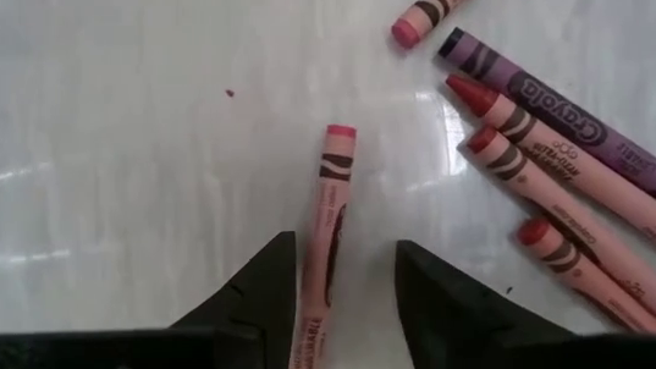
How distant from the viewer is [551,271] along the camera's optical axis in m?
0.112

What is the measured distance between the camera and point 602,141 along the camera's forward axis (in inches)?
4.12

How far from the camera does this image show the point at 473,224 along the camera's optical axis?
111mm

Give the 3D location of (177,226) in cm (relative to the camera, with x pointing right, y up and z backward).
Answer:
(-4.2, -1.2, -10.9)

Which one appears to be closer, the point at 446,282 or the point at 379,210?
the point at 446,282

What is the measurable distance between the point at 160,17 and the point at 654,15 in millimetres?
137

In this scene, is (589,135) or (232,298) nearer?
(232,298)

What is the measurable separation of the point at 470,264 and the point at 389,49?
0.210 ft

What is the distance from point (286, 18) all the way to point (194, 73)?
3.0cm

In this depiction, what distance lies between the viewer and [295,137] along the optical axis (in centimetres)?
11.0

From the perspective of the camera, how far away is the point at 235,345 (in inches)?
1.73

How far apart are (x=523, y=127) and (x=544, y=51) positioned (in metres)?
0.025

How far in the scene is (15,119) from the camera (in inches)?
4.23

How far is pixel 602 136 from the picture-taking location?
105mm

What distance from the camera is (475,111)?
10.7cm

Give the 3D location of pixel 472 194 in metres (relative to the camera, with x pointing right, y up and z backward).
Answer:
(0.040, -0.003, -0.111)

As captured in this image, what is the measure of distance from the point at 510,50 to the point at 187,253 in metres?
0.106

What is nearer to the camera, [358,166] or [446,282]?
[446,282]

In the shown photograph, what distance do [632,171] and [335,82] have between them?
0.081 m

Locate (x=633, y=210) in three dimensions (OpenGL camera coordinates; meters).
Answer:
(0.079, -0.007, -0.105)

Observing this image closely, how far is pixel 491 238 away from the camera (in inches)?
4.39
